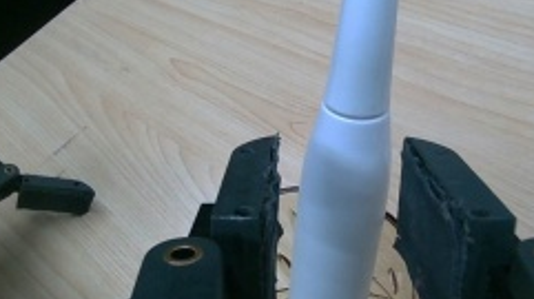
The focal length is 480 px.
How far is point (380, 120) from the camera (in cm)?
8.5
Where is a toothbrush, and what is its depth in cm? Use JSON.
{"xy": [346, 167], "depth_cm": 8.5}
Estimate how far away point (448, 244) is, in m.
0.074
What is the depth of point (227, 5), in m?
0.389
